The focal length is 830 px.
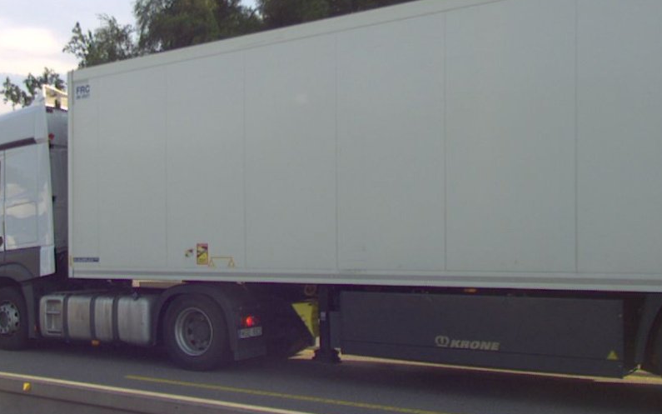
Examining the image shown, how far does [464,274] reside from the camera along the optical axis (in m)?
8.74

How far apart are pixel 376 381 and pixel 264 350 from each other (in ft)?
5.40

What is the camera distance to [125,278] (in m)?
10.7

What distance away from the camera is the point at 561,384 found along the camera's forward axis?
8684 mm

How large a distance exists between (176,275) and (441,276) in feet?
11.0

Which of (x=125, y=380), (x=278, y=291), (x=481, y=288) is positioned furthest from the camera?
(x=278, y=291)

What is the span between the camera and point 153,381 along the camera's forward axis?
945 cm

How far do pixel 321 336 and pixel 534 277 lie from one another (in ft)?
12.0

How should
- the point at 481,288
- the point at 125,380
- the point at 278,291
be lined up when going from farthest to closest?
the point at 278,291, the point at 125,380, the point at 481,288

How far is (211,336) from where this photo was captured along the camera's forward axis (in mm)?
10336

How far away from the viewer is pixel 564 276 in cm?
834

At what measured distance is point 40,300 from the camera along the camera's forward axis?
38.2 ft

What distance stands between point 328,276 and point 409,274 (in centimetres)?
91

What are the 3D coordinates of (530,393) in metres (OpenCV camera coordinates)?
(1.93, 1.81, 8.85)

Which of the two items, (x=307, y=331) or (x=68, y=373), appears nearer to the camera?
(x=68, y=373)

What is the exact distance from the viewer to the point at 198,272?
33.4 ft

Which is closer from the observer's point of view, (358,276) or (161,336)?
(358,276)

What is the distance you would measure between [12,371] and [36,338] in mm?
1599

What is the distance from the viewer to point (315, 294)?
38.6ft

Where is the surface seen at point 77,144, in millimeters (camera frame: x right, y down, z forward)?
(-3503, -867, 11214)

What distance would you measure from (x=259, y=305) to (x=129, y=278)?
1.81m

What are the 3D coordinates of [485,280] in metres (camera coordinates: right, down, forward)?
(1.45, 0.70, 8.61)

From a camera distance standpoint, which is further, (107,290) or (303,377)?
(107,290)
